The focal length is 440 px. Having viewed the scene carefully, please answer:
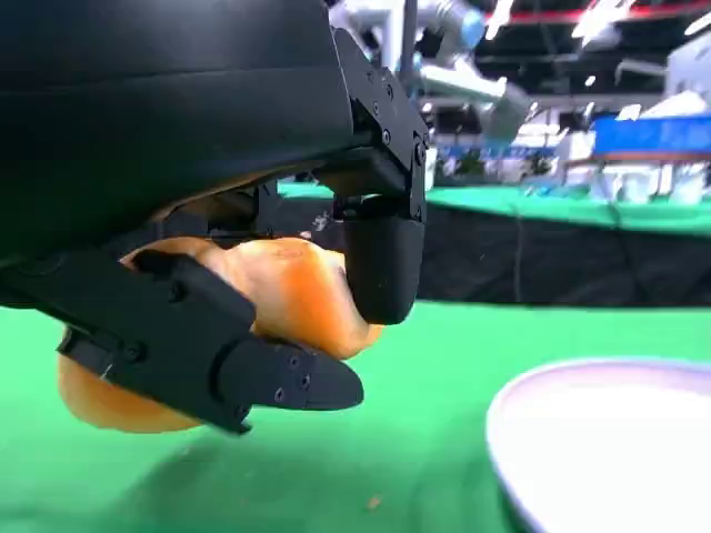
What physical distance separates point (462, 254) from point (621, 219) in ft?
0.976

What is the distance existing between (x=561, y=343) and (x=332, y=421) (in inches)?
8.12

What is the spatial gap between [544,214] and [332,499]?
774mm

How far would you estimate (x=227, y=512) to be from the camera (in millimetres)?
168

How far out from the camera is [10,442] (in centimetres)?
21.4

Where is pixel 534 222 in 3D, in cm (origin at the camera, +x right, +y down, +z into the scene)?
(33.1, -8.7, 83.6)

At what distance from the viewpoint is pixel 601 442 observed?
0.205 meters

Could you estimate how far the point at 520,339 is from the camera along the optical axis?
0.356 metres

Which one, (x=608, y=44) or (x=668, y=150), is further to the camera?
(x=608, y=44)

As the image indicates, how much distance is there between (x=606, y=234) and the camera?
2.683 feet

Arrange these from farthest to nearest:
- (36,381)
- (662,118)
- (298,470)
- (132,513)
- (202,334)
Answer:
(662,118) > (36,381) > (298,470) > (132,513) > (202,334)

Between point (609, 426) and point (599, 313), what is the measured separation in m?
0.233

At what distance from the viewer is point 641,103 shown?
199.67 inches

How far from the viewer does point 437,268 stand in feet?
2.908

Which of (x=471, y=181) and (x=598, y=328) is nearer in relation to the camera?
(x=598, y=328)

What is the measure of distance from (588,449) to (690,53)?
1.603m

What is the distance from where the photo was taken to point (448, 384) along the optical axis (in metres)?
0.276

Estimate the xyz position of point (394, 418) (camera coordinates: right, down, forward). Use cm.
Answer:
(1.8, 8.2, 23.7)

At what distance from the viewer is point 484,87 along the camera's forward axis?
4.518 feet

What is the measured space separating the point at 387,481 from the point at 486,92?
141.6cm

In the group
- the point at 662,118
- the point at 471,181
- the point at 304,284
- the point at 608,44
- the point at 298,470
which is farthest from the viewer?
the point at 608,44

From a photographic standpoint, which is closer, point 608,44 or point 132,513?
point 132,513

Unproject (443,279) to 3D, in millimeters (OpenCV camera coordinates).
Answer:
(166, 23, 885)
